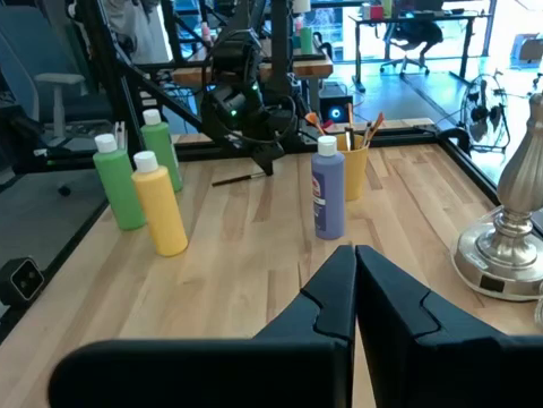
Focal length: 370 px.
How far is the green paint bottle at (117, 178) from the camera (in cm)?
60.9
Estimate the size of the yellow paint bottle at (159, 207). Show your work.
Real size ~ 16.2 cm
Edges: (143, 152), (174, 254)
Size in the image = sqrt((174 - 143)**2 + (254 - 152)**2) = 107 px
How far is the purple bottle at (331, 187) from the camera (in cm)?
54.9
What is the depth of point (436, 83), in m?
4.21
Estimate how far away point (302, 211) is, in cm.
66.6
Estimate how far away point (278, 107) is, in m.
0.78
